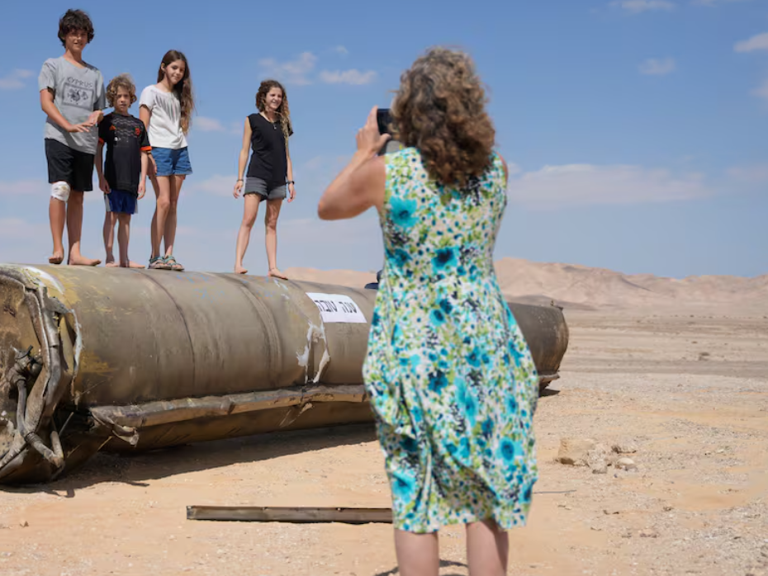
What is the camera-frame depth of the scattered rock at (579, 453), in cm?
620.9
